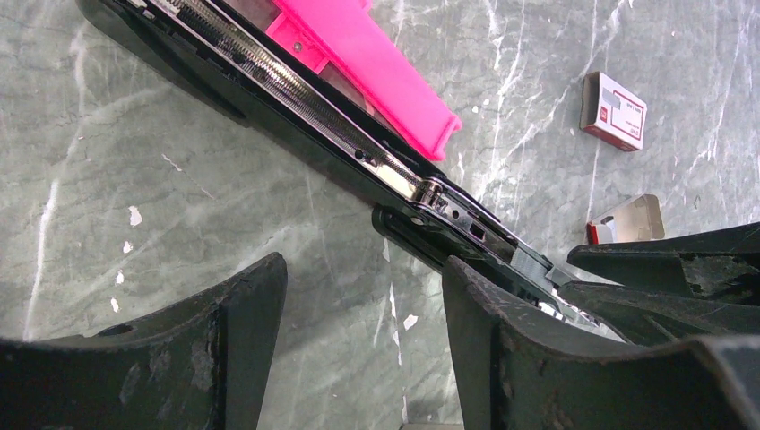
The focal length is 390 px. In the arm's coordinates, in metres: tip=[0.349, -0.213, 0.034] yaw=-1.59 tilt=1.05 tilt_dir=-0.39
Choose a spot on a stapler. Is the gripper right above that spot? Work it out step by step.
Stapler: pixel (296, 107)
Going straight down, the gripper lands at: (333, 259)
Offset right in the picture ≈ -0.028 m
Offset up in the picture ≈ 0.055 m
Picture right, in the arm's axes = (cos(yaw), sin(yaw)) = (cos(-1.59), sin(-1.59)) = (-0.019, -1.000)
Picture up, in the arm's axes = (-sin(yaw), cos(yaw)) = (1.000, -0.019)
Move = offset right · picture right + offset up · picture up = -0.028 · (-0.019, -1.000) + 0.055 · (1.000, -0.019) = (0.056, 0.027) m
Target = tip + move = (0.349, -0.213) + (0.056, 0.027) = (0.405, -0.186) m
Length of the move = √(0.056² + 0.027²) = 0.062 m
Lined up (within 0.02 m)? 0.062 ≥ 0.02, so no
